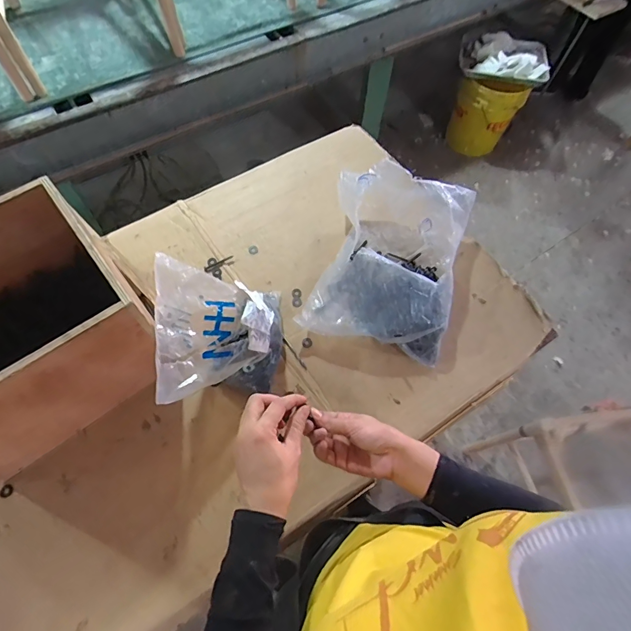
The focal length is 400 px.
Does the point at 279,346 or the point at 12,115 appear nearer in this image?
the point at 279,346

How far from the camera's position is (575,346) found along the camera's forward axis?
144.6cm

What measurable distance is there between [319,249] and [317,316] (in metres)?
0.179

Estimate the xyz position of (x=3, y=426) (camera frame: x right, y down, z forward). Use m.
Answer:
(-0.402, 0.142, 0.509)

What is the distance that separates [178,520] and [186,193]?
1.544 metres

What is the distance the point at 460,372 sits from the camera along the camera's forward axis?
0.689 m

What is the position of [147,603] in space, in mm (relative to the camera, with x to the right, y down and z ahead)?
(-235, 404, 555)

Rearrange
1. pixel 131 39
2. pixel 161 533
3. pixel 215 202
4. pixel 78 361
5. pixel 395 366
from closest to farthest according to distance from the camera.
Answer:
pixel 78 361 → pixel 161 533 → pixel 395 366 → pixel 215 202 → pixel 131 39

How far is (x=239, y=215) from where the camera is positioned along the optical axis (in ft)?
2.776

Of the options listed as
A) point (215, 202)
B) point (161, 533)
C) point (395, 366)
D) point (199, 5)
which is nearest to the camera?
point (161, 533)

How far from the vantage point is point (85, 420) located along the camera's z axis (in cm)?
63.4

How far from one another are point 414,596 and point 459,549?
44 mm

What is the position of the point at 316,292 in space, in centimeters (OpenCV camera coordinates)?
(0.2, -4.1, 71.2)

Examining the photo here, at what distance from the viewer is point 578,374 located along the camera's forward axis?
4.669 ft

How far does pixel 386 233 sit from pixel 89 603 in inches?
30.89

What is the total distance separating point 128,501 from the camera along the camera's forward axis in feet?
1.986

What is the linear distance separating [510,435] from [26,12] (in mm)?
2151

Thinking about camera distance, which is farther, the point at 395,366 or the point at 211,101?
the point at 211,101

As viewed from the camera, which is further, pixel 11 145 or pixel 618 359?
pixel 618 359

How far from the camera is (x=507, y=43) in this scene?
6.040ft

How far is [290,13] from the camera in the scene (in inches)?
57.19

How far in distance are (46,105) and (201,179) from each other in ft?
2.611

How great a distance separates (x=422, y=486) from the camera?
45.8cm
